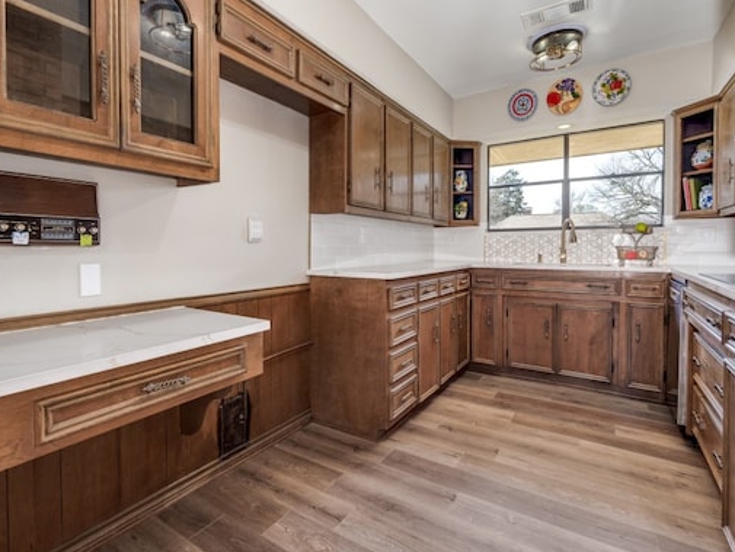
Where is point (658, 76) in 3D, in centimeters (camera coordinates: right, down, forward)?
(244, -168, 336)

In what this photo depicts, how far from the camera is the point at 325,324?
2.57 metres

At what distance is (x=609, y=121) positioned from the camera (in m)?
3.60

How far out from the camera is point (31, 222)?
1303 millimetres

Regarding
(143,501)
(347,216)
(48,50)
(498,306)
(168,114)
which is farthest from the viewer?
(498,306)

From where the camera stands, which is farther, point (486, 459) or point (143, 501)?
point (486, 459)

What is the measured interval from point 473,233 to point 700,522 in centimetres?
298

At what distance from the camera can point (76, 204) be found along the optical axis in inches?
55.6

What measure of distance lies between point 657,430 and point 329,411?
2054mm

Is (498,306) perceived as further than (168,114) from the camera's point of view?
Yes

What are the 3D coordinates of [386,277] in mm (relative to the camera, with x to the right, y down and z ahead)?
(105, 2, 2313)

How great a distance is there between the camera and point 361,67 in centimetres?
260

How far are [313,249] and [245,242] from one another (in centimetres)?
57

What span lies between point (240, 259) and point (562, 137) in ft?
11.1

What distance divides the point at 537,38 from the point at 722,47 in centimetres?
130

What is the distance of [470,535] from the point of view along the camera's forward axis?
1676mm

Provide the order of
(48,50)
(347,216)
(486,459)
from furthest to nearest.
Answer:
(347,216) → (486,459) → (48,50)

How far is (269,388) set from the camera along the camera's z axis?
2353mm

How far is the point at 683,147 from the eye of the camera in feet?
10.6

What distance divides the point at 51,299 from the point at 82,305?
0.34 feet

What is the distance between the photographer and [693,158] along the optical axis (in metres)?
3.21

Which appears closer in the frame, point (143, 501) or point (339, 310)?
point (143, 501)

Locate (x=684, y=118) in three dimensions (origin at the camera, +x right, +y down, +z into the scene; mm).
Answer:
(2523, -1262, 3214)
